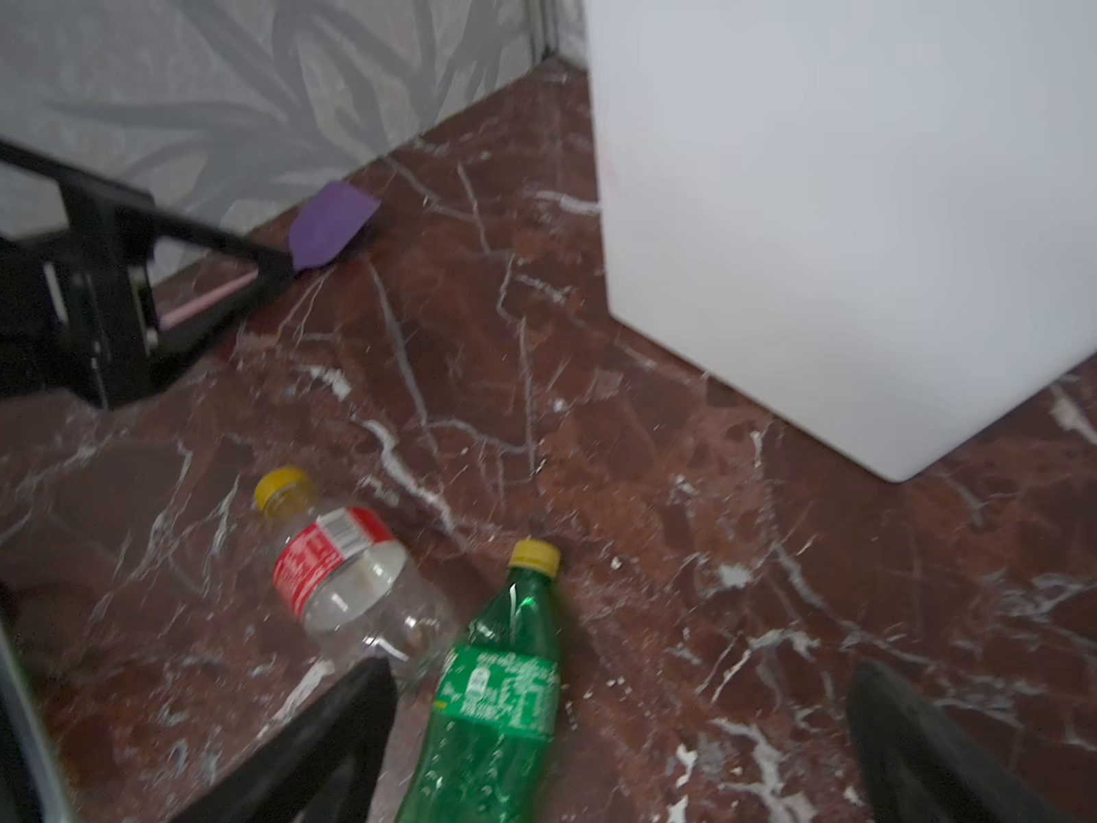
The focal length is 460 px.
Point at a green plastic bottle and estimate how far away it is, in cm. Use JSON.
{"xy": [478, 775], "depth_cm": 22.5}
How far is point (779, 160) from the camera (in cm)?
20.7
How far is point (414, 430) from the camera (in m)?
0.360
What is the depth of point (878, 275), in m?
0.218
